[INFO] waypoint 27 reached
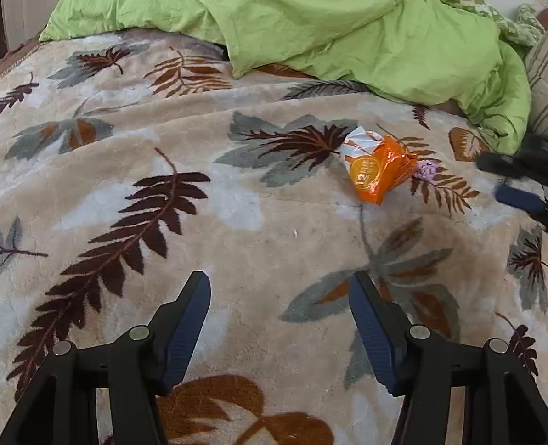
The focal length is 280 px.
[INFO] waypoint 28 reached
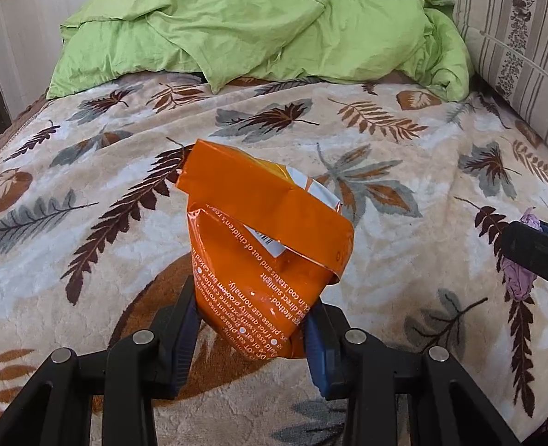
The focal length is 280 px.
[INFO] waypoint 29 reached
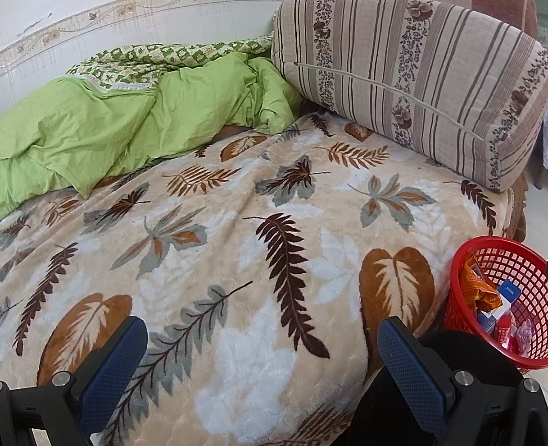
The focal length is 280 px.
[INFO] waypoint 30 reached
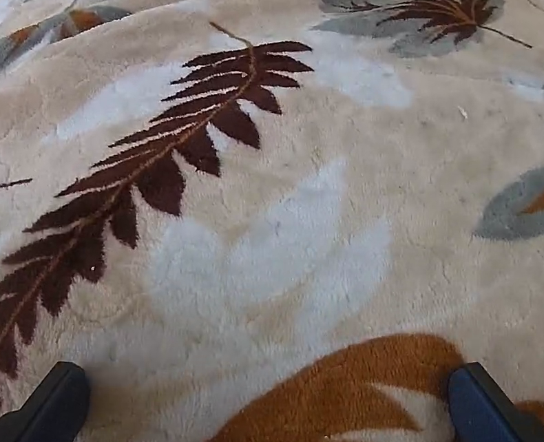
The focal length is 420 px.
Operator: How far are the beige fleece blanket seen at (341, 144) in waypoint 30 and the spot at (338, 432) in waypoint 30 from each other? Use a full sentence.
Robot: distance from the beige fleece blanket seen at (341, 144) in waypoint 30 to the spot at (338, 432) in waypoint 30 is roughly 109 millimetres
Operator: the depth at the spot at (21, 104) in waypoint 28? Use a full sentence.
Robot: The spot at (21, 104) in waypoint 28 has a depth from the camera of 716 millimetres.
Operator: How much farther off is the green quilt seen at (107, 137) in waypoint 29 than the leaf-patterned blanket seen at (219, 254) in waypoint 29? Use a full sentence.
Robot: The extra depth of the green quilt seen at (107, 137) in waypoint 29 over the leaf-patterned blanket seen at (219, 254) in waypoint 29 is 232 millimetres.
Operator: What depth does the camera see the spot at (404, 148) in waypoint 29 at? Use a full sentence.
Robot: The range from the camera to the spot at (404, 148) in waypoint 29 is 607 millimetres.
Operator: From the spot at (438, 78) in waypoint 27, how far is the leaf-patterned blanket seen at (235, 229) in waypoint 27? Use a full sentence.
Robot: Between the spot at (438, 78) in waypoint 27 and the leaf-patterned blanket seen at (235, 229) in waypoint 27, the distance is 469 millimetres.
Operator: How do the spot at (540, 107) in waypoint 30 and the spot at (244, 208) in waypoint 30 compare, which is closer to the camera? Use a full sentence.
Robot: Between the spot at (540, 107) in waypoint 30 and the spot at (244, 208) in waypoint 30, the one more in the foreground is the spot at (244, 208) in waypoint 30.
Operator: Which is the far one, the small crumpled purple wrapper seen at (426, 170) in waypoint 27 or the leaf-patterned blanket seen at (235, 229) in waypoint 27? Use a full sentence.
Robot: Out of the small crumpled purple wrapper seen at (426, 170) in waypoint 27 and the leaf-patterned blanket seen at (235, 229) in waypoint 27, the one further from the camera is the small crumpled purple wrapper.
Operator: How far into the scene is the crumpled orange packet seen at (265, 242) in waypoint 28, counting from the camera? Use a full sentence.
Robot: The camera sees the crumpled orange packet seen at (265, 242) in waypoint 28 at a depth of 87 millimetres.
